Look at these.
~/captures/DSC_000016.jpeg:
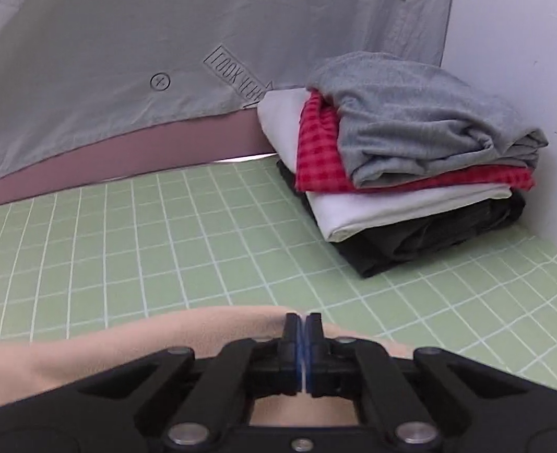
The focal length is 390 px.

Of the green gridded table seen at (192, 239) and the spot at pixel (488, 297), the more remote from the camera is the green gridded table seen at (192, 239).
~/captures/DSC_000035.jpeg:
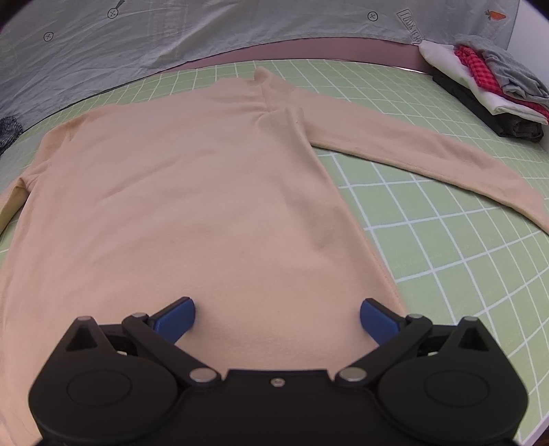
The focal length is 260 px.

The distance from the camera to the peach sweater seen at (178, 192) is 8.0 inches.
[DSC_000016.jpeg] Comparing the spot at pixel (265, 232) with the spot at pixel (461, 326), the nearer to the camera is the spot at pixel (461, 326).
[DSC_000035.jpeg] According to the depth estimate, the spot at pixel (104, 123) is 11.9 inches from the camera.
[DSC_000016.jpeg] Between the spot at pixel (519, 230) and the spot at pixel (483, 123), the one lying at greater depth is the spot at pixel (519, 230).
